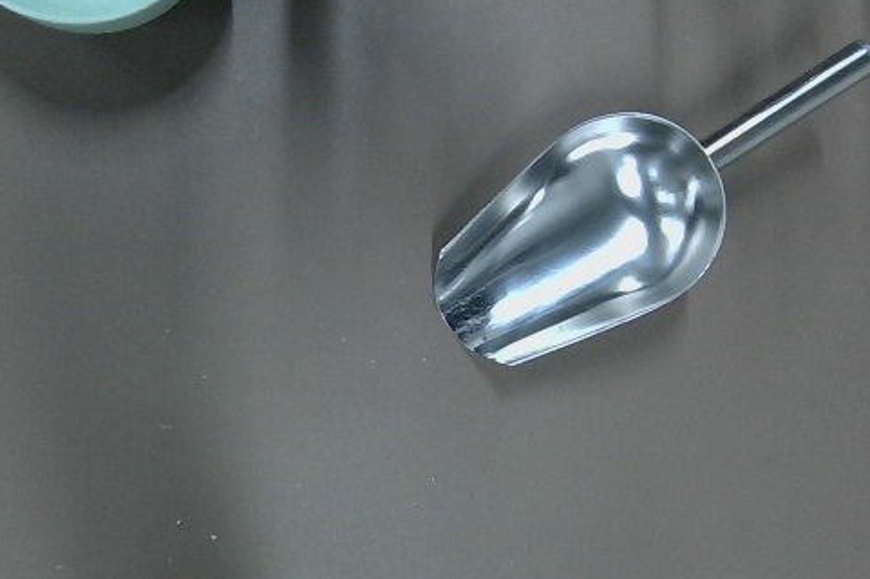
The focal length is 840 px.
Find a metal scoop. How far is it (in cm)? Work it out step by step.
Location: (581, 241)
Edge pixels: (622, 113), (703, 275)
Size in pixels = sqrt((703 - 622)**2 + (275 - 113)**2) = 181 px
Real size ~ 8.9 cm
Distance from the camera = focal length * real size / size in pixels = 840 * 8.9 / 181 = 41.3 cm
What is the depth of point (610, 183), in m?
0.42
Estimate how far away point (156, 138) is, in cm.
43.3
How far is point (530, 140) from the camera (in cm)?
44.5
